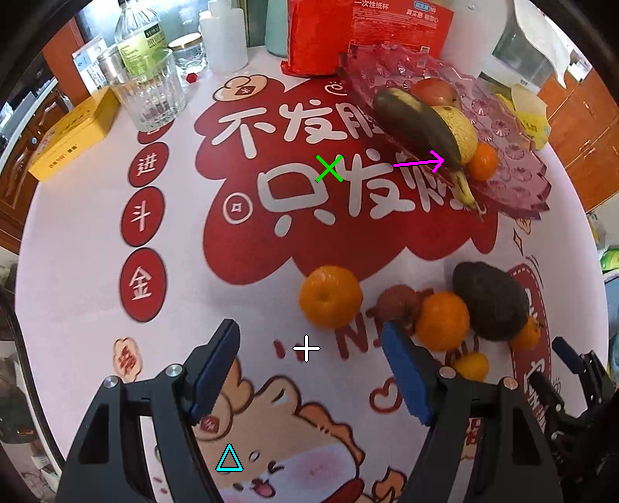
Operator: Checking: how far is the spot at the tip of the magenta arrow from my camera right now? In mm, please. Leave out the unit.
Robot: 116
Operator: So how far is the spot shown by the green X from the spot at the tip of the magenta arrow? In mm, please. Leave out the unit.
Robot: 112
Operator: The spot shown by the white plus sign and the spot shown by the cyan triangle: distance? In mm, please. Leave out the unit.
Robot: 113
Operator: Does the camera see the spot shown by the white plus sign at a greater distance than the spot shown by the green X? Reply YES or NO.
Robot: NO
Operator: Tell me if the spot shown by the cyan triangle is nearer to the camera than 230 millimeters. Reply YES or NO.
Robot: YES
